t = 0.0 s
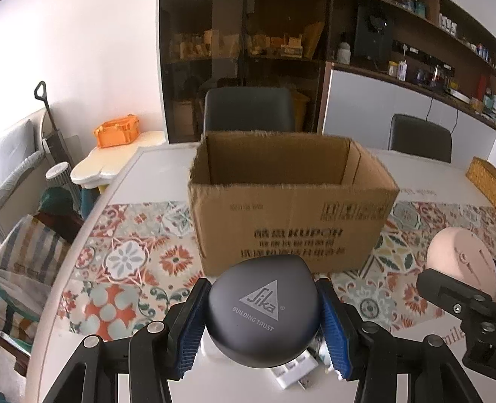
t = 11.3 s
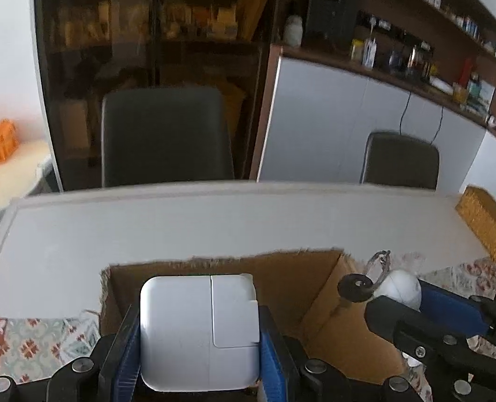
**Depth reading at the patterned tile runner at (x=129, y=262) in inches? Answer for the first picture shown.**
That's 13.0 inches.

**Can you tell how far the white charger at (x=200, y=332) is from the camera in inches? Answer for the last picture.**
That's 3.5 inches.

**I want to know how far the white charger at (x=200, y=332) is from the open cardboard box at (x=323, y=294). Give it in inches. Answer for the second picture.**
Just about 10.3 inches.

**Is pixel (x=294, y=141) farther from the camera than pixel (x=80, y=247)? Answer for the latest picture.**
Yes.

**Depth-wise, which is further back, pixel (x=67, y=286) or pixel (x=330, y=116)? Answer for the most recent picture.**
Pixel (x=330, y=116), I'd say.

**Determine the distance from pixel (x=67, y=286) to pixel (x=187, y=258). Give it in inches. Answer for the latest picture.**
Around 7.6 inches.

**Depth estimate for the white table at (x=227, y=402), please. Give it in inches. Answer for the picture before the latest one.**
Roughly 7.0 inches.

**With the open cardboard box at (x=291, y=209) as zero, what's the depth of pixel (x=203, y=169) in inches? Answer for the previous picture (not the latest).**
3.1 inches, approximately.

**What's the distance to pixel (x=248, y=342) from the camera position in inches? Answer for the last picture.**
Estimated at 3.5 inches.

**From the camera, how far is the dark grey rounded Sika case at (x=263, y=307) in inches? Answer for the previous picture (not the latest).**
Maybe 3.5 inches.

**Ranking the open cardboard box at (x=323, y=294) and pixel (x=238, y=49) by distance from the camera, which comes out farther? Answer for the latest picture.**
Pixel (x=238, y=49) sits farther back.

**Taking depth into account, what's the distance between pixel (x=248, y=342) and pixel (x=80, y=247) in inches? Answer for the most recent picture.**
Around 16.6 inches.

